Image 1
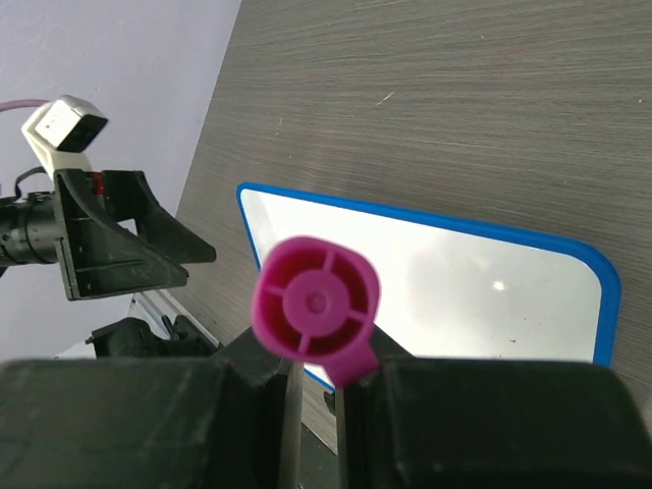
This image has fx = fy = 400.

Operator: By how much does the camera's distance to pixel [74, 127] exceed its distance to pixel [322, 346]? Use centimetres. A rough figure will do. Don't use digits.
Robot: Twenty-six centimetres
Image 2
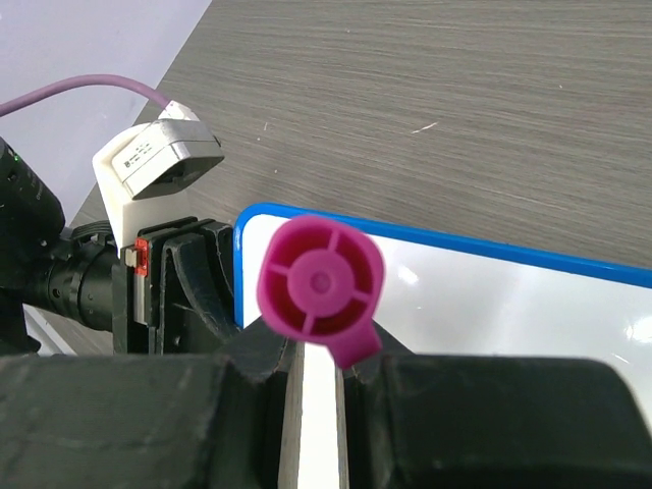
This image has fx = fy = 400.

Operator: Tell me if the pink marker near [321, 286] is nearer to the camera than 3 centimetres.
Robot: No
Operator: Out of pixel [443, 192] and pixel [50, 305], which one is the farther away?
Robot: Pixel [443, 192]
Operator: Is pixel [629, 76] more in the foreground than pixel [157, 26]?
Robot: Yes
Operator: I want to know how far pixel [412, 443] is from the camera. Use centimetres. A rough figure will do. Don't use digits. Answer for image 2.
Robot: Three centimetres
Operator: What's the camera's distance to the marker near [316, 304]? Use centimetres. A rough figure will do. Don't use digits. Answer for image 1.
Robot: Six centimetres
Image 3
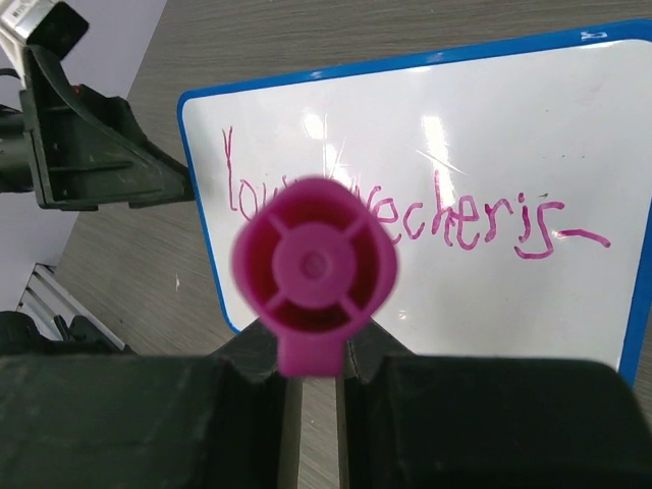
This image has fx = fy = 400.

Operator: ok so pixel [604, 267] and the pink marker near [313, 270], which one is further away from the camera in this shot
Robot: Pixel [604, 267]
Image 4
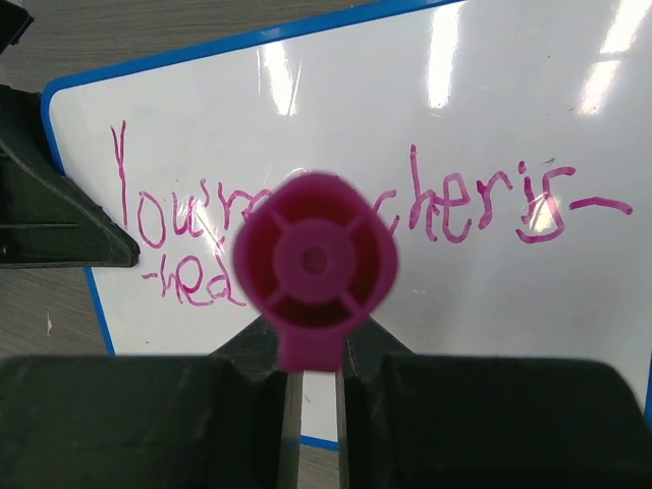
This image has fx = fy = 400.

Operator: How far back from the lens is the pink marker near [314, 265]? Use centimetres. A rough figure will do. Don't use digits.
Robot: Seven centimetres
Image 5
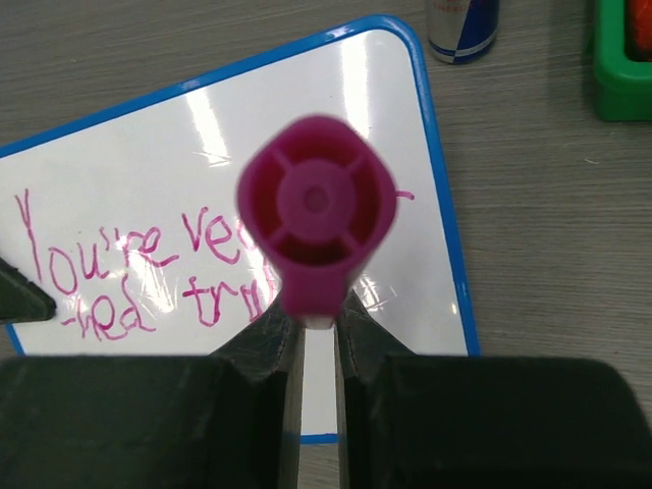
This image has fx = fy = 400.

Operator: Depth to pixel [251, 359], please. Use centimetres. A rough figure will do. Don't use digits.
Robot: Eight centimetres
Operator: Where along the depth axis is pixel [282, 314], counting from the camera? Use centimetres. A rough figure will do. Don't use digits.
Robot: Eleven centimetres
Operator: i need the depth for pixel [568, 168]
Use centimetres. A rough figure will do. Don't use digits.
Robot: Twenty-seven centimetres
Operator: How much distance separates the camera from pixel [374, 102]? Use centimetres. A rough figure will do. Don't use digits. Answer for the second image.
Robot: Thirty-nine centimetres
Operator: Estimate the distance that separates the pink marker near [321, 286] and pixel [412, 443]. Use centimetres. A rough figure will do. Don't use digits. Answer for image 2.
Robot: Four centimetres
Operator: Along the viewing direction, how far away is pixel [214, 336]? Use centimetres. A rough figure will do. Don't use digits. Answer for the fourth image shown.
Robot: Twenty-three centimetres
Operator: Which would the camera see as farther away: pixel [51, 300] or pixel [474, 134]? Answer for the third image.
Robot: Pixel [51, 300]
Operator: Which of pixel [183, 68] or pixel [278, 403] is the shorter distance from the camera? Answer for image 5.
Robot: Pixel [278, 403]
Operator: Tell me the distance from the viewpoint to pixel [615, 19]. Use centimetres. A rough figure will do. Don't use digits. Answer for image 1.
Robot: Thirty centimetres
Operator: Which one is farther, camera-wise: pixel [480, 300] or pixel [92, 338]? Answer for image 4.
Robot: Pixel [92, 338]
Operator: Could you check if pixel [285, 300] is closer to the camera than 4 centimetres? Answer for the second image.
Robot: No
